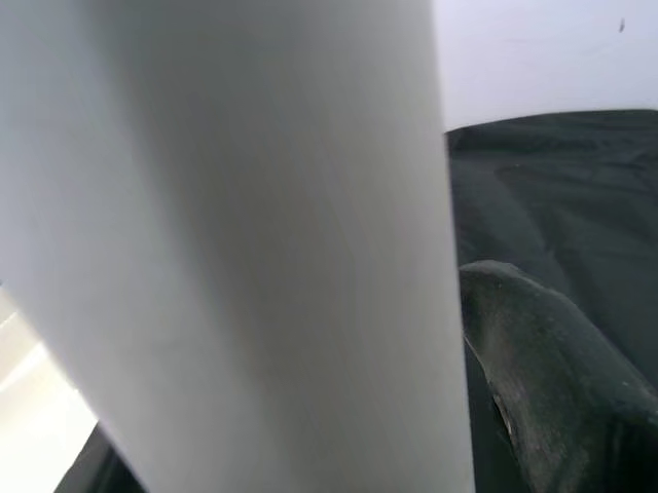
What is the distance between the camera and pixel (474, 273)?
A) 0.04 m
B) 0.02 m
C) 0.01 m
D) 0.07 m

D) 0.07 m

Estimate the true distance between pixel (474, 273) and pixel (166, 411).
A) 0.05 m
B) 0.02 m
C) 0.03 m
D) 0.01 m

A) 0.05 m

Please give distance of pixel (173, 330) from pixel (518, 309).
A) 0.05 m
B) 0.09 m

A) 0.05 m

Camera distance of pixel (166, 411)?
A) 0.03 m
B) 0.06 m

B) 0.06 m

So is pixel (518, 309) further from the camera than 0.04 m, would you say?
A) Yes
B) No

A) Yes

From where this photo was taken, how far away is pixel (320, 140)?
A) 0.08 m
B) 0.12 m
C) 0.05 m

C) 0.05 m

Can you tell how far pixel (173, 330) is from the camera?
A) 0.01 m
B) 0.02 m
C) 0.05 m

C) 0.05 m

